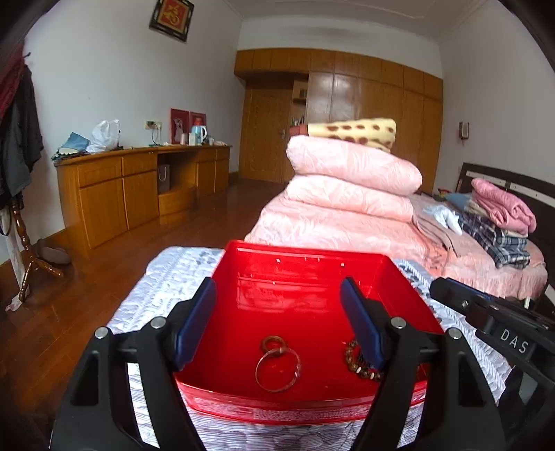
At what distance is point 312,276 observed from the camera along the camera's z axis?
0.33m

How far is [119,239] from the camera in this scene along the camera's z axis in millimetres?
1278

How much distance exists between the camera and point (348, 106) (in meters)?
2.82

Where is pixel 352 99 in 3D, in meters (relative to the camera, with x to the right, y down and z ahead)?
(1.145, -1.998, 2.757)

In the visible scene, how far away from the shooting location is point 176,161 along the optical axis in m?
2.02

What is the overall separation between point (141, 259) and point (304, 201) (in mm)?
1050

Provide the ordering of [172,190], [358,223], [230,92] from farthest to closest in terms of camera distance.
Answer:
[230,92]
[172,190]
[358,223]

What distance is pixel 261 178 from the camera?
4.07 meters

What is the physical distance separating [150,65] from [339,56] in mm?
2772

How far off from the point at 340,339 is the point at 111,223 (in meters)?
1.56

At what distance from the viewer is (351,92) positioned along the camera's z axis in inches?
106.92

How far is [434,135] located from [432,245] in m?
3.06

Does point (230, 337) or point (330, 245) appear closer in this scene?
point (230, 337)

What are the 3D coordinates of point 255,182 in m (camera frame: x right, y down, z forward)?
(-0.413, -0.803, 3.721)

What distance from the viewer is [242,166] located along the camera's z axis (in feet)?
13.44

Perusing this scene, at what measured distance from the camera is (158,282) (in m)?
0.28

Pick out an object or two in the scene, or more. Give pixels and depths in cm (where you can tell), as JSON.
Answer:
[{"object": "red plastic box", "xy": [312, 273], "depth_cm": 32.3}, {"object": "wooden sideboard", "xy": [138, 187], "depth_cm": 136.4}, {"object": "silver bangle", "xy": [277, 368]}, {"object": "small brown ring", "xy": [274, 344]}, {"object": "brown bead bracelet", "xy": [360, 364]}]

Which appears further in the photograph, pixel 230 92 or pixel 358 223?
pixel 230 92
